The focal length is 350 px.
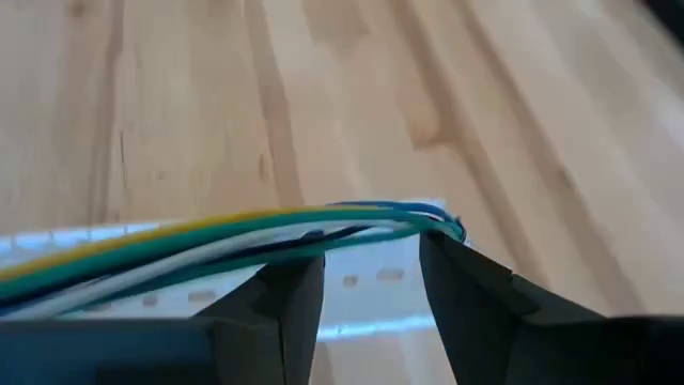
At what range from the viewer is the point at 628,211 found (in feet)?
0.668

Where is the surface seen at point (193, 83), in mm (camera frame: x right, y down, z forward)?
(-97, -73, 229)

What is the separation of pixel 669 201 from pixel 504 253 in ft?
0.373

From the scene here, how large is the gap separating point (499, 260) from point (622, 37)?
0.217 metres

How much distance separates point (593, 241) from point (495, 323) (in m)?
0.174

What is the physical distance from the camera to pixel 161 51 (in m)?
0.239

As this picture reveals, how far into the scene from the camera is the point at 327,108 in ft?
0.738

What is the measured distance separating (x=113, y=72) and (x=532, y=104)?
285mm

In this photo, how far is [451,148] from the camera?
0.710 ft

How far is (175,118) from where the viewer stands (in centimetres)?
21.7

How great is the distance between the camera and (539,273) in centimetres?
18.6

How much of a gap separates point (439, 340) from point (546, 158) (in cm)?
13.3

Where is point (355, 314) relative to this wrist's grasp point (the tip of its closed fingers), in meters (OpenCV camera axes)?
(-0.003, 0.042, 0.064)

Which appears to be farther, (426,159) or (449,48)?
(449,48)

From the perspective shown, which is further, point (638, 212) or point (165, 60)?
point (165, 60)

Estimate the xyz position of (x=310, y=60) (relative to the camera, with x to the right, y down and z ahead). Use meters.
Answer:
(-0.020, -0.093, 0.241)

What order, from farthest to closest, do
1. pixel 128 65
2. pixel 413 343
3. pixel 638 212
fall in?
1. pixel 128 65
2. pixel 638 212
3. pixel 413 343

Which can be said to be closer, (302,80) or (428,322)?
(428,322)

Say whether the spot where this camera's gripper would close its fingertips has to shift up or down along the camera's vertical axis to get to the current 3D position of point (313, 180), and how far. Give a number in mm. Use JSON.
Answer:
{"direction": "up", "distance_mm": 27}

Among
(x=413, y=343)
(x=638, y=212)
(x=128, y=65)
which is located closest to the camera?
(x=413, y=343)

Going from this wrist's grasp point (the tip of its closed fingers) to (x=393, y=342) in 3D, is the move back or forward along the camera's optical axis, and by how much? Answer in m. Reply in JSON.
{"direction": "forward", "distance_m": 0.060}

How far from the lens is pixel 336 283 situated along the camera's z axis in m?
0.179

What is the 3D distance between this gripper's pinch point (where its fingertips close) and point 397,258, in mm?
81

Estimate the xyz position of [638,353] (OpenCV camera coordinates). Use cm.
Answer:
(3.3, 1.7, 3.8)

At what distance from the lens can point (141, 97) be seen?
0.223 m

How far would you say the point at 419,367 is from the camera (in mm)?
165

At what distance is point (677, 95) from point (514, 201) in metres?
0.158
